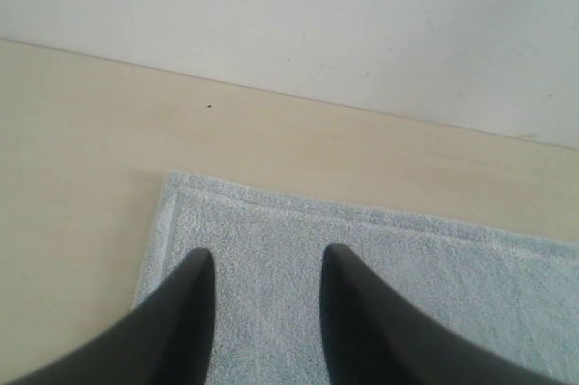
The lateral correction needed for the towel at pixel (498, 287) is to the right.
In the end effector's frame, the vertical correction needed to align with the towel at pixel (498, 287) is 17.3 cm down.
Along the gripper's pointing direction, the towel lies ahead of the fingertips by 26.9 cm.
